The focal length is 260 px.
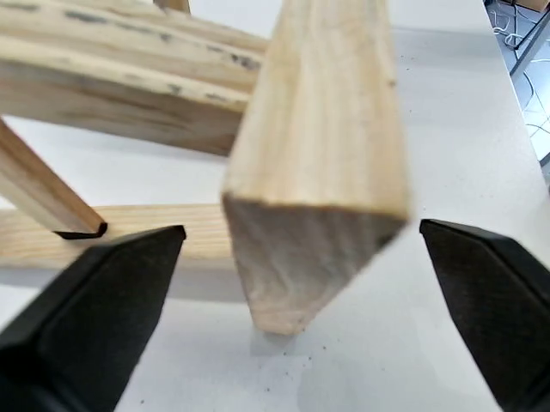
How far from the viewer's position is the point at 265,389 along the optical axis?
13.9cm

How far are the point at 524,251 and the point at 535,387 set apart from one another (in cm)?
3.1

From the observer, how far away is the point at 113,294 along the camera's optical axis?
0.209 feet

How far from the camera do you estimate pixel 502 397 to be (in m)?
0.06

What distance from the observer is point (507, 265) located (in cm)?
6.2

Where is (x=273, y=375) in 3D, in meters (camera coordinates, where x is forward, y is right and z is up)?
(0.142, -0.006, -0.085)

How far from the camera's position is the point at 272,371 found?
14.2cm

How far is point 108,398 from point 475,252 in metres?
0.10

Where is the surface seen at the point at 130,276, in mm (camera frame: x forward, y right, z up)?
(70, -42, -15)

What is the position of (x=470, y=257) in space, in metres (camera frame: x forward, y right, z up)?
(0.074, 0.052, -0.011)

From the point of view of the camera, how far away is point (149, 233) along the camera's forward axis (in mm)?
80

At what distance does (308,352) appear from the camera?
0.15m

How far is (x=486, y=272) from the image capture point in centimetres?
6.7

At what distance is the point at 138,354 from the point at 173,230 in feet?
0.13

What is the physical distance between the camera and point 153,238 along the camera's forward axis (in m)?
0.08

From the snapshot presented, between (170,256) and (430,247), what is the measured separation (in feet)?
0.30
